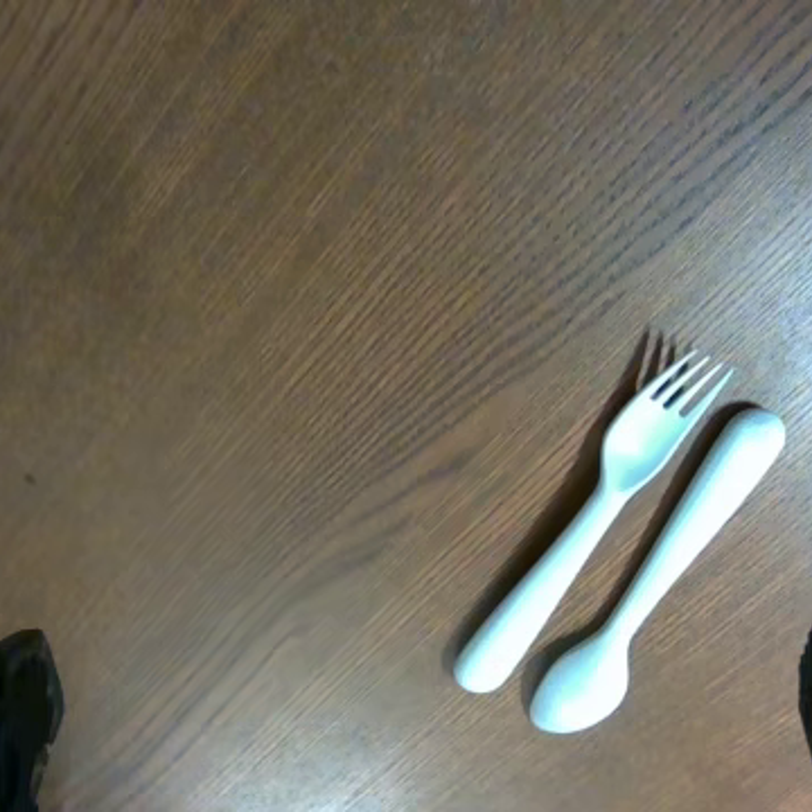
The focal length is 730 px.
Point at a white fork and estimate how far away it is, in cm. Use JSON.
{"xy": [650, 427], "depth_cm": 25.4}
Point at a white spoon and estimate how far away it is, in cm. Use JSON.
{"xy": [585, 680], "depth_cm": 29.1}
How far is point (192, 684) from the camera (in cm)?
30.1
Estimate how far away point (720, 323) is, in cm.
24.7
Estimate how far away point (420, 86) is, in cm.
22.1
